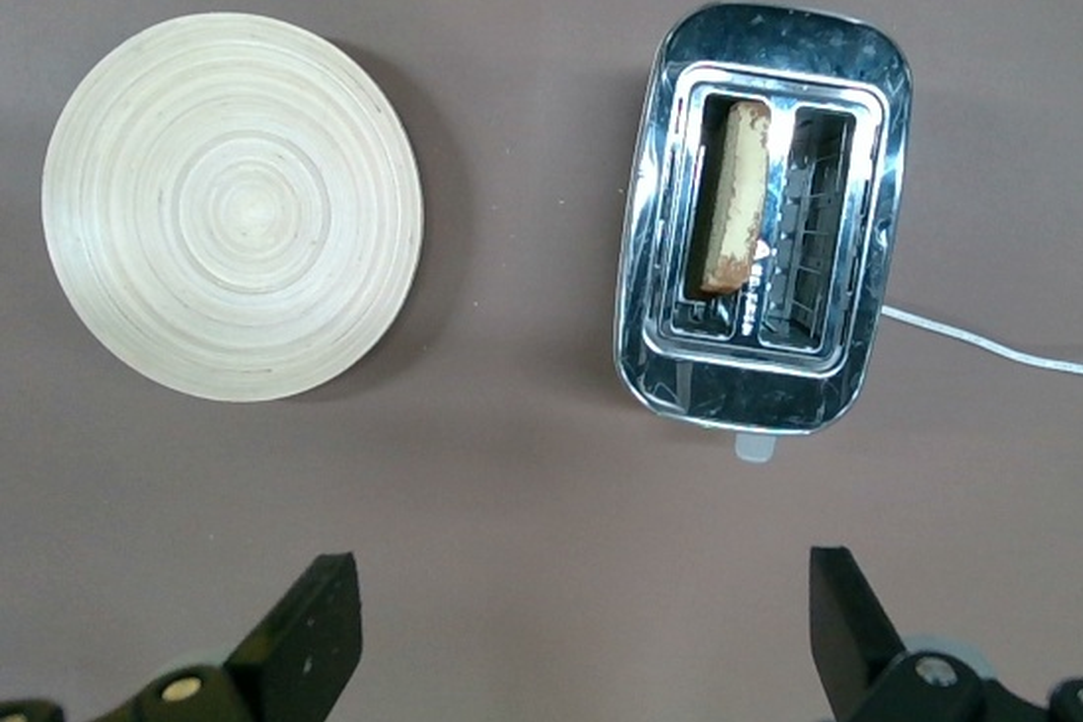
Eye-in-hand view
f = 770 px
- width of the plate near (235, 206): 301 millimeters
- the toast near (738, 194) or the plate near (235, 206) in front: the toast
